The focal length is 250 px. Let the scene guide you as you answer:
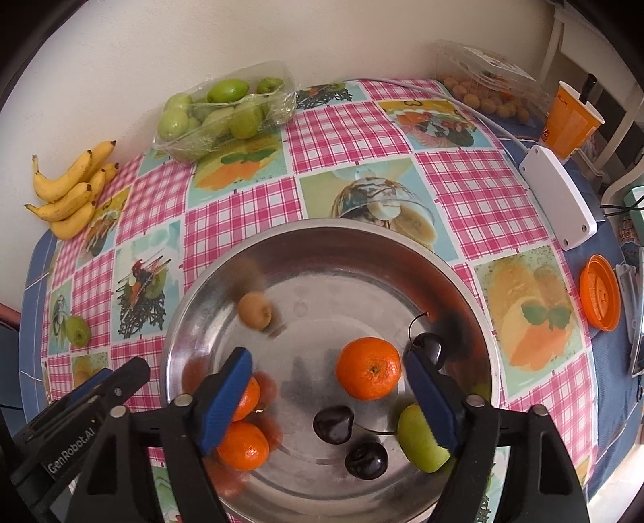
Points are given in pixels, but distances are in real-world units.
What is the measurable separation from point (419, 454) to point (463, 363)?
0.226 feet

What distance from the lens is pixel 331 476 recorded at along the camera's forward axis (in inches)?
5.60

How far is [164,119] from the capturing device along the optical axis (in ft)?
0.67

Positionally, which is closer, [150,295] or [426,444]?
[426,444]

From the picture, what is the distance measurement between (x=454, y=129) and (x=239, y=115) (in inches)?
10.01

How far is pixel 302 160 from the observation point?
0.23 metres

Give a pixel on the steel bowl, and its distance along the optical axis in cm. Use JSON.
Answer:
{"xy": [330, 241], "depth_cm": 17.5}

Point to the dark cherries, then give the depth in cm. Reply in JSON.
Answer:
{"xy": [333, 430], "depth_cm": 13.7}

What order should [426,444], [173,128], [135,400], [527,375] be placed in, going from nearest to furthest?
[426,444] → [527,375] → [135,400] → [173,128]

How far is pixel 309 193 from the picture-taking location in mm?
217

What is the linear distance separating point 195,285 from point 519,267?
27.2 centimetres

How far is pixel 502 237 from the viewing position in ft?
0.61

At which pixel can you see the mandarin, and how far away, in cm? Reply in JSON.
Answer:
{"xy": [368, 368], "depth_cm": 13.4}

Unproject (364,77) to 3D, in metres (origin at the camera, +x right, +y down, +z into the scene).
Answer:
(0.059, -0.322, 0.284)

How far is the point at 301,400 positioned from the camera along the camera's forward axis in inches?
6.45

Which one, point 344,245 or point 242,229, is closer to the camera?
point 344,245

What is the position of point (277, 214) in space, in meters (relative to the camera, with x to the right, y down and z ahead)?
(-0.045, -0.062, 0.214)

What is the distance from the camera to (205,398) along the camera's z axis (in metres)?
0.07

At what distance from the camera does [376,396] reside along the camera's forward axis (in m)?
0.14

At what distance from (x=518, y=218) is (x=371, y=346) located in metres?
0.20

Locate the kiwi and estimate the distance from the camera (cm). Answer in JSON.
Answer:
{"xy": [255, 311], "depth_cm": 17.9}
